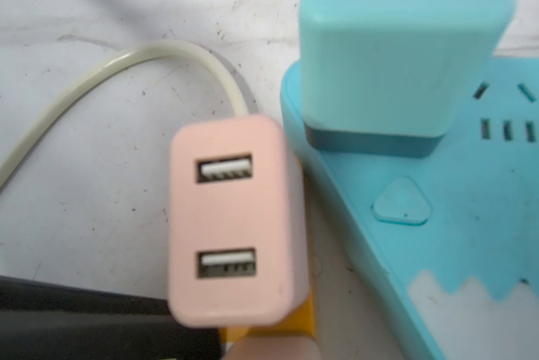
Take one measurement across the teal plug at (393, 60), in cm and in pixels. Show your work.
Real span ≈ 3.9 cm
Edges: (300, 60), (487, 60)
Span in the image = 487 − 300 = 187 px
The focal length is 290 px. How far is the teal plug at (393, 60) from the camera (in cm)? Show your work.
Depth = focal length × real span / span in the image = 290 × 3.9 / 187 = 6.0 cm
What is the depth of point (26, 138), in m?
0.164
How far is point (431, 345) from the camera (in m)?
0.075
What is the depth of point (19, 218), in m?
0.158
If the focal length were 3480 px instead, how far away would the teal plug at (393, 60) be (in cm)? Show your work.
Depth = focal length × real span / span in the image = 3480 × 3.9 / 187 = 72.6 cm
